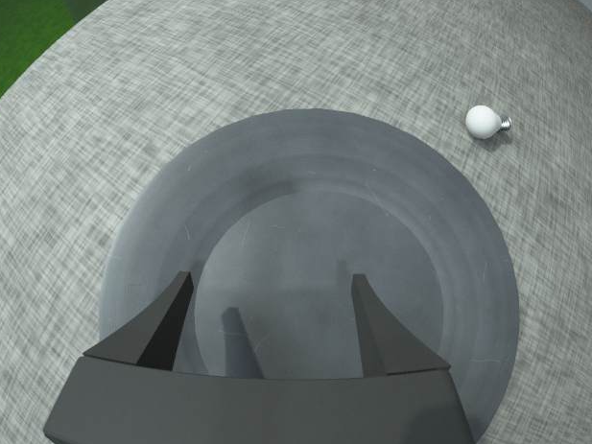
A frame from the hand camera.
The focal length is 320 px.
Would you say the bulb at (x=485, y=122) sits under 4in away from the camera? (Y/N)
N.
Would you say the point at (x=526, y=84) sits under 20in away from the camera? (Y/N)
Y.
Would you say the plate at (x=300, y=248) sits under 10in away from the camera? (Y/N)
Y.
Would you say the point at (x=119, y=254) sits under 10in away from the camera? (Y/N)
Y.
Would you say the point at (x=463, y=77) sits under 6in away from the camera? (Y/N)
N.
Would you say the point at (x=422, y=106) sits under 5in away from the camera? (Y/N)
N.
